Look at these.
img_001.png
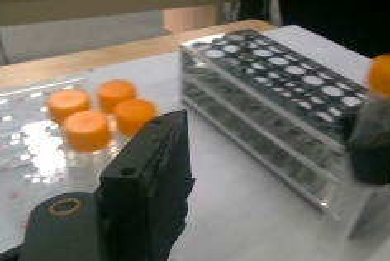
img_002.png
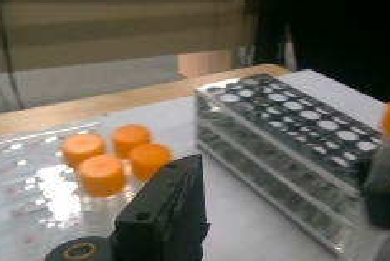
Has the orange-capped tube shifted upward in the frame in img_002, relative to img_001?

no

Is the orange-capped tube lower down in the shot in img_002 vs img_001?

yes

